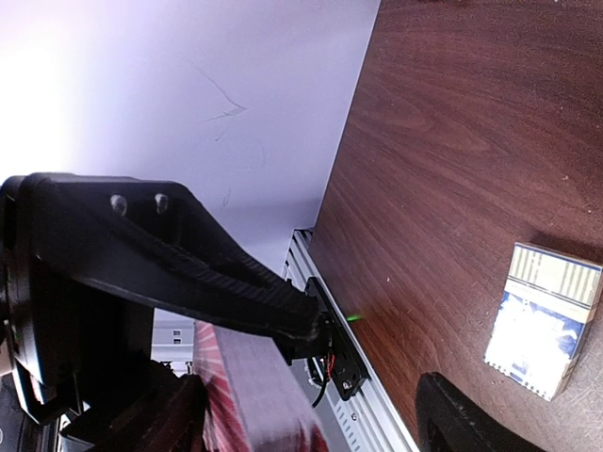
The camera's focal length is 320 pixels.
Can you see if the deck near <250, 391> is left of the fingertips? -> yep
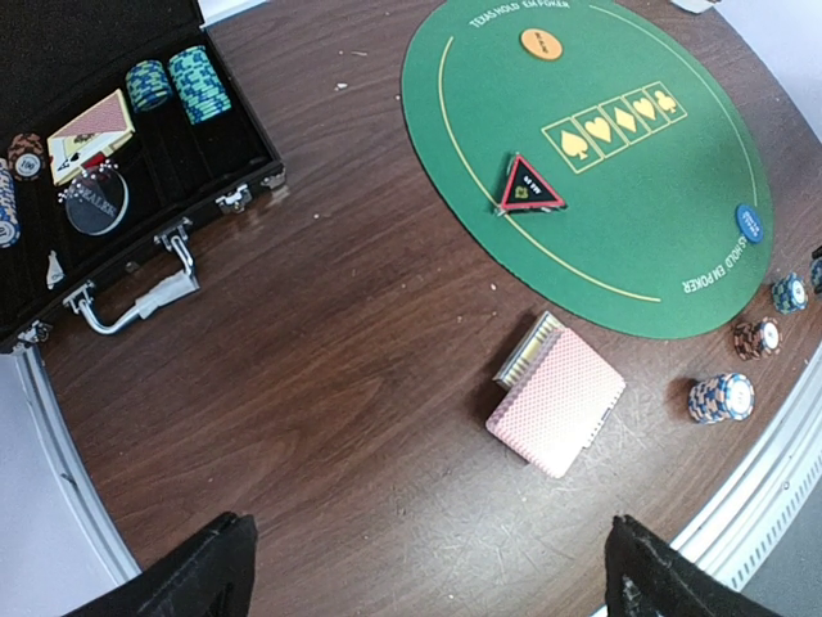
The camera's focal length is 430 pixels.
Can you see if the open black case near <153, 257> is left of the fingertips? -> yep
